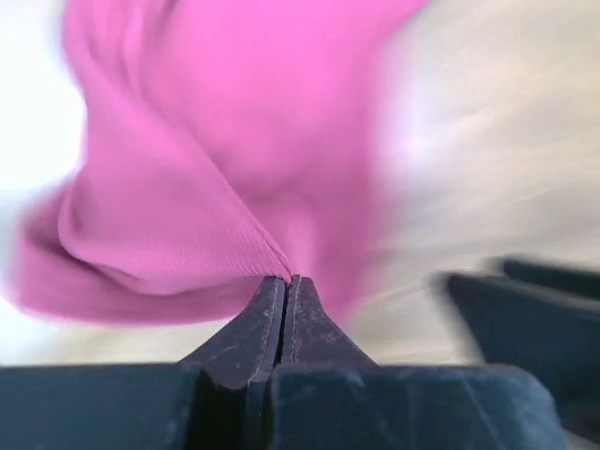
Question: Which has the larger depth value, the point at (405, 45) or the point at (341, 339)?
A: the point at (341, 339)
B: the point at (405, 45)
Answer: B

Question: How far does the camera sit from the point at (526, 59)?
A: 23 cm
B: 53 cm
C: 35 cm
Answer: C

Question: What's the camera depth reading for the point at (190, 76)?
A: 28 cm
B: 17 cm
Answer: A

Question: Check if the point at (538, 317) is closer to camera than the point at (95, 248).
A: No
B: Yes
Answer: B

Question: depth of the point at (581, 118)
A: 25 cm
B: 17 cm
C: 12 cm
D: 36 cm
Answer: D

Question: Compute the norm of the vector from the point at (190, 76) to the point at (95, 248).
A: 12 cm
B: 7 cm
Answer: A

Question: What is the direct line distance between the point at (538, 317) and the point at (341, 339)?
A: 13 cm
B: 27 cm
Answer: A

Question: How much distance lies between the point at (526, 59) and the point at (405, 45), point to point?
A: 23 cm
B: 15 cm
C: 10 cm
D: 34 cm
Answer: C

